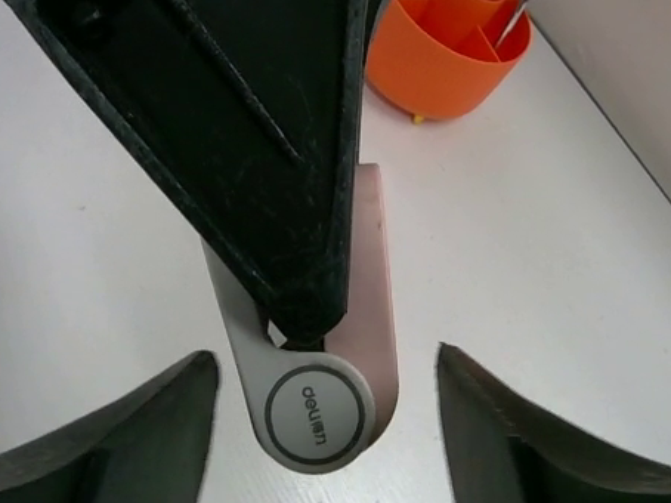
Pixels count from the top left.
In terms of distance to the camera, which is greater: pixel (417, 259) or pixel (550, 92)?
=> pixel (550, 92)
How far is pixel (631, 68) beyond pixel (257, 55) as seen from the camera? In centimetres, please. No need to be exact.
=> 57 centimetres
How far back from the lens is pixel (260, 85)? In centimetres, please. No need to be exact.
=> 11 centimetres
